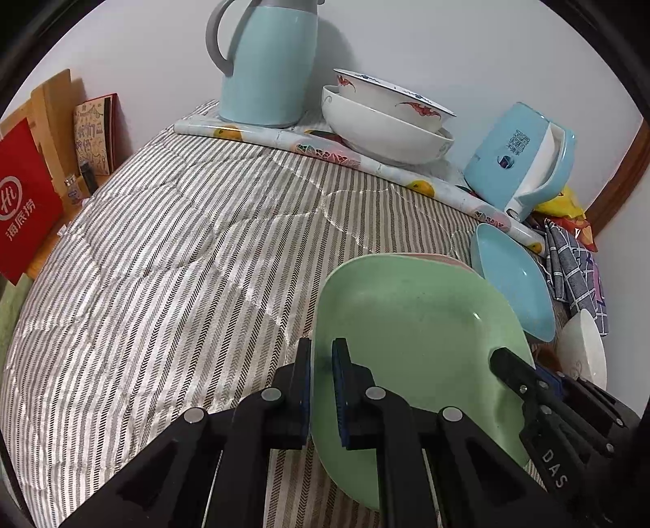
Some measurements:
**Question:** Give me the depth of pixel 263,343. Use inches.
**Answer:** 5.9 in

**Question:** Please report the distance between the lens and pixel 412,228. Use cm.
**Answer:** 24.7 cm

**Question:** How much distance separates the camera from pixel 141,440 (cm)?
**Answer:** 9.6 cm

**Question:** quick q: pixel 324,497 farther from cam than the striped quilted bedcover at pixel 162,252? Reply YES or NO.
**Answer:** NO

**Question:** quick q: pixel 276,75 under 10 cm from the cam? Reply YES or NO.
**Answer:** NO

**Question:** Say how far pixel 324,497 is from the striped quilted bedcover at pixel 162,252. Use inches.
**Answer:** 8.0 in

